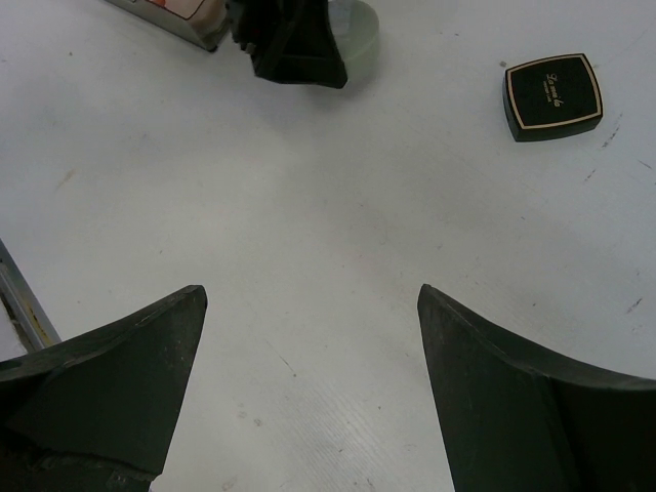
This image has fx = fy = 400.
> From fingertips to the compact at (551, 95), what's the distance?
roughly 11.4 in
